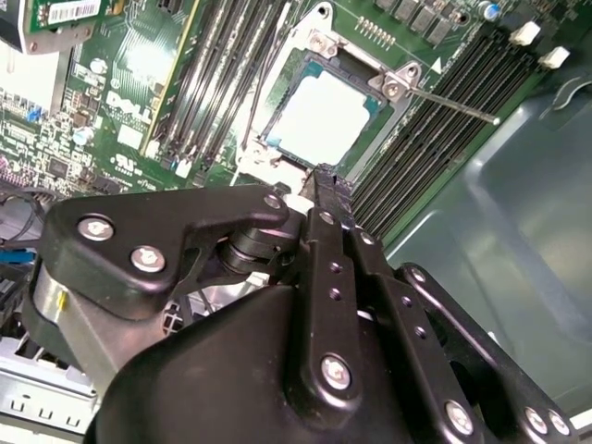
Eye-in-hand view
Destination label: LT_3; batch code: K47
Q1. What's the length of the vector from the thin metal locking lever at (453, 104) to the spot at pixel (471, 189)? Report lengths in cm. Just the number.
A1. 7.4

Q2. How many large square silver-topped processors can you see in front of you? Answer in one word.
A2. One

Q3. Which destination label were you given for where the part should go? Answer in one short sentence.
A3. The destination label is LT_3.

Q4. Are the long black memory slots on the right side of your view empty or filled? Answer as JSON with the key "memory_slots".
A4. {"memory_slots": "empty"}

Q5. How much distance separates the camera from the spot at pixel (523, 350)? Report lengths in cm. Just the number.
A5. 14.3

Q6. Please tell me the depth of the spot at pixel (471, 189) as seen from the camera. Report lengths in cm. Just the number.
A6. 21.4

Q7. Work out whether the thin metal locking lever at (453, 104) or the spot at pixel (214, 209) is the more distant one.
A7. thin metal locking lever at (453, 104)

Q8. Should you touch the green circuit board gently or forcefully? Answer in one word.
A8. Gently

